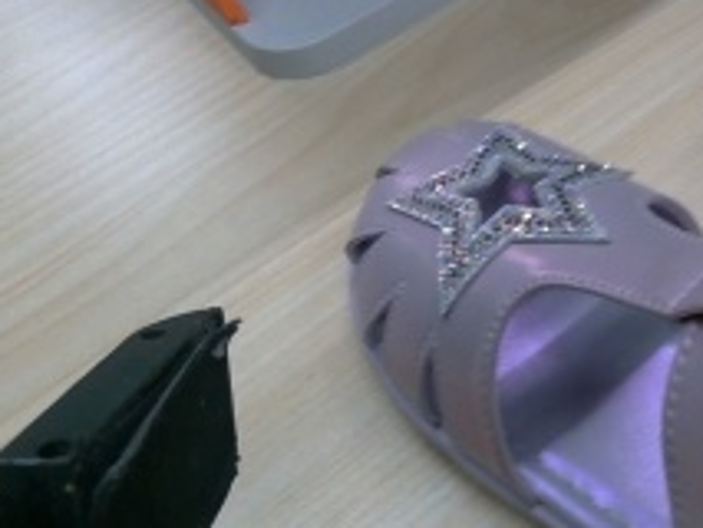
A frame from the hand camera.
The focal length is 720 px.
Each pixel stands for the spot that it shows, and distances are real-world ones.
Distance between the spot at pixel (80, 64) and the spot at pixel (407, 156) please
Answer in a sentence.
It comes to 170 mm.
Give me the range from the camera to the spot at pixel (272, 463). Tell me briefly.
Roughly 167 mm from the viewpoint.
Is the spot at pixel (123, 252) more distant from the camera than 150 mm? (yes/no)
Yes.
